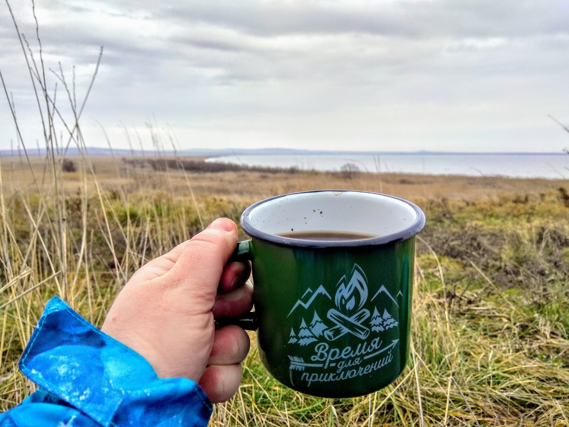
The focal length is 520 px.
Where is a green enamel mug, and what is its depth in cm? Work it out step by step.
Location: (332, 287)
Endpoints: (327, 190), (339, 397)
Apparent size = sqrt((339 - 327)**2 + (397 - 190)**2) = 207 px
Actual size ~ 9.3 cm
Distance = focal length * actual size / apparent size = 520 * 9.3 / 207 = 23.4 cm
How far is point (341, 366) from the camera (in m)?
0.23
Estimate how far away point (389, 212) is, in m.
0.28
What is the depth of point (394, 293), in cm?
22.9
